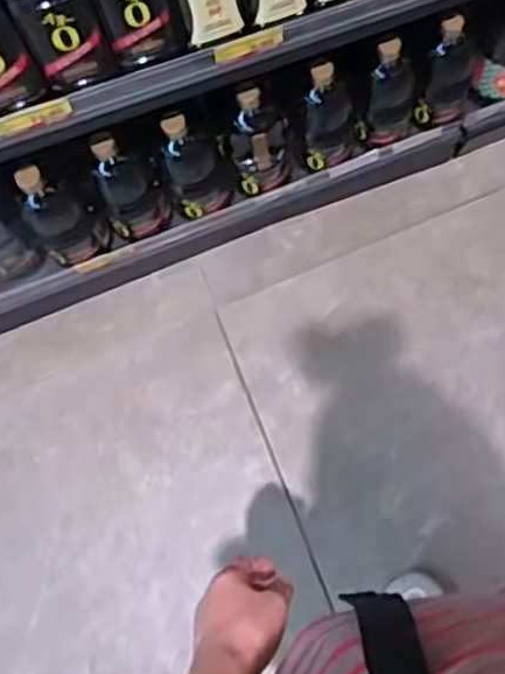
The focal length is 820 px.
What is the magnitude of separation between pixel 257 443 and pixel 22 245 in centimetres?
47.0

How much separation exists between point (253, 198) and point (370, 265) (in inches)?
9.51

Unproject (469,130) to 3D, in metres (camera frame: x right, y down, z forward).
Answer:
(0.364, -0.345, 1.307)

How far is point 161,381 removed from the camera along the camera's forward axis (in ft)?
4.475

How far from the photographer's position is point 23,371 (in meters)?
1.370

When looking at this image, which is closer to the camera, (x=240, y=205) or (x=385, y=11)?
(x=385, y=11)

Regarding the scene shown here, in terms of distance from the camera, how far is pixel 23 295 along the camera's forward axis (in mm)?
1318

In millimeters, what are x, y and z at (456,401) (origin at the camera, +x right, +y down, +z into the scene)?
(331, 103, 1325)

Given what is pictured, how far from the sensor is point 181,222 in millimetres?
1293

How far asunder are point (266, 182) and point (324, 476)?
1.537 feet

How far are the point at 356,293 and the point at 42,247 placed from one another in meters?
0.509

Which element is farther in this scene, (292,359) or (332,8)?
(292,359)

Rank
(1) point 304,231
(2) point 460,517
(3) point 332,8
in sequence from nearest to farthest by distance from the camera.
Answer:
(3) point 332,8 → (2) point 460,517 → (1) point 304,231

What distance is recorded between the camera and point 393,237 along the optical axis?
4.594ft

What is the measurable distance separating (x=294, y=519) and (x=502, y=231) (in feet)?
1.949

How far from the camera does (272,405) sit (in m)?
1.360

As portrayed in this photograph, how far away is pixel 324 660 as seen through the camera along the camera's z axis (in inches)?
20.09

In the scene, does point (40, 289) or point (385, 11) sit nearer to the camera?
point (385, 11)

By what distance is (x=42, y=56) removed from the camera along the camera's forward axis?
0.894 meters

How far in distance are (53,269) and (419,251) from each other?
1.971 ft

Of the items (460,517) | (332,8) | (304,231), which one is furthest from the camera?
(304,231)

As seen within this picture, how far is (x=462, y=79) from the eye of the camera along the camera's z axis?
3.959ft

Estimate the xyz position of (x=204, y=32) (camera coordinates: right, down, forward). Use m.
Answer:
(-0.058, -0.358, 0.929)
